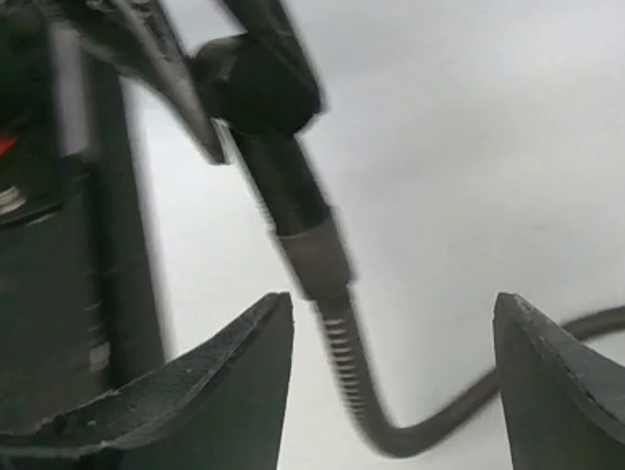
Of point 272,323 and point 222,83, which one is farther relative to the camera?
point 222,83

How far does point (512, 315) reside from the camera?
0.125 meters

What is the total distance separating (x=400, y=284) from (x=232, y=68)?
0.231 metres

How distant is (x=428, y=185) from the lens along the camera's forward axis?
0.397 m

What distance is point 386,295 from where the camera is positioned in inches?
14.81

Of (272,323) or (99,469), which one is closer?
(99,469)

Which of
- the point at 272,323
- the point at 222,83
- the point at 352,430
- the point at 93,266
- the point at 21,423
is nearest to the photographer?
the point at 272,323

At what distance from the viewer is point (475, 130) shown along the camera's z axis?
404 mm

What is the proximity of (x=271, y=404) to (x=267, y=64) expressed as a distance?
0.094 m

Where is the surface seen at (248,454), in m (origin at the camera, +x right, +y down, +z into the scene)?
(-0.011, 0.037, 0.109)

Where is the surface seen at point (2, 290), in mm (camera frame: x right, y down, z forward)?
(-199, 36, 439)

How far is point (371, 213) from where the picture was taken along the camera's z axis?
15.73 inches

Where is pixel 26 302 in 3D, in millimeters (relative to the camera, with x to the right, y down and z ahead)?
(-181, 43, 431)

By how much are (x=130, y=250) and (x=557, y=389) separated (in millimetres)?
381

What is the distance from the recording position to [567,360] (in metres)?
0.095

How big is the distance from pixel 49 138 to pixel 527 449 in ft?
1.444

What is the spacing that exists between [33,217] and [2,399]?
0.394 ft

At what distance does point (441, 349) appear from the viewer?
0.355 m

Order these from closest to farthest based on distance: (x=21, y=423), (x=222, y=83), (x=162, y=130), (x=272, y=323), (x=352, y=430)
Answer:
(x=272, y=323), (x=222, y=83), (x=352, y=430), (x=21, y=423), (x=162, y=130)

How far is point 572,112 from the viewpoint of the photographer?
0.392 metres

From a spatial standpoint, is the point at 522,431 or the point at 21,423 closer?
the point at 522,431

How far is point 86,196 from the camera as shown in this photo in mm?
456
